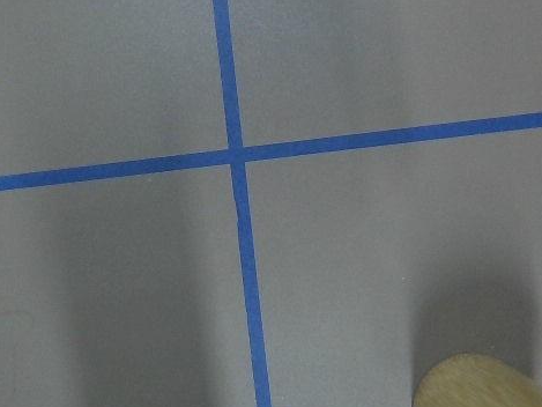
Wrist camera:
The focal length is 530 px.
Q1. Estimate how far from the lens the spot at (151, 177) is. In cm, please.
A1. 36.5

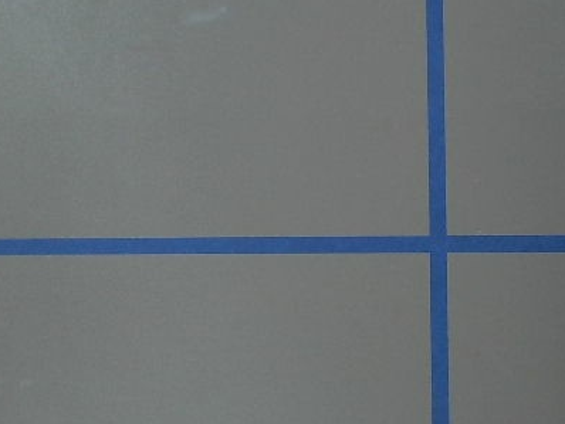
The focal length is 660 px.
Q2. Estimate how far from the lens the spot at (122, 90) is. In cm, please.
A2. 41.3

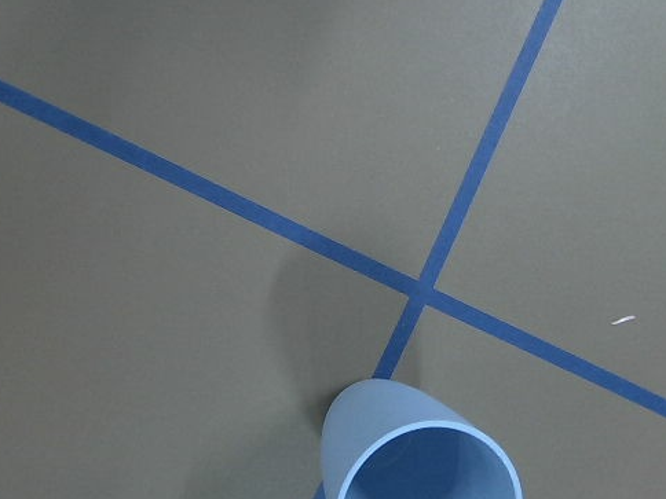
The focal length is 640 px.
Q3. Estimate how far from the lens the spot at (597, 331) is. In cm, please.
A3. 37.6

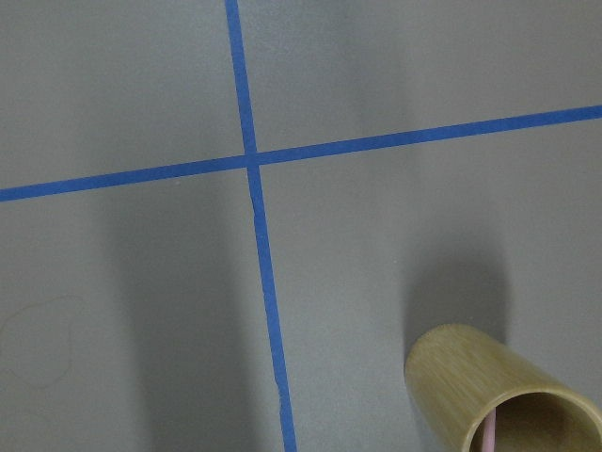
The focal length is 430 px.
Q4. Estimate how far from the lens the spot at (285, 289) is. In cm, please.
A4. 34.9

